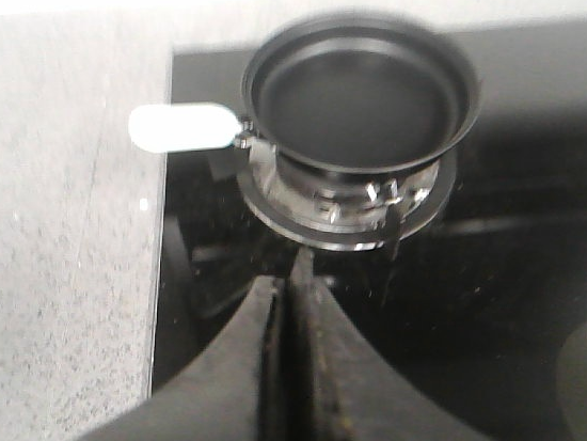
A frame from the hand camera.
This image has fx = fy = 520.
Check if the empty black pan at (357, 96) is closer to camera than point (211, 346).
No
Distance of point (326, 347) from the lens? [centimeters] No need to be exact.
Maybe 8 cm.
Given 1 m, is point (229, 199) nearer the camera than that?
Yes
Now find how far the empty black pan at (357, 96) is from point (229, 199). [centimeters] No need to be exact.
Close to 13 cm.
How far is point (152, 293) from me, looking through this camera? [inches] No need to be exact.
The depth is 15 in.
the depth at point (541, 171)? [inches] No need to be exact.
Looks like 17 in.
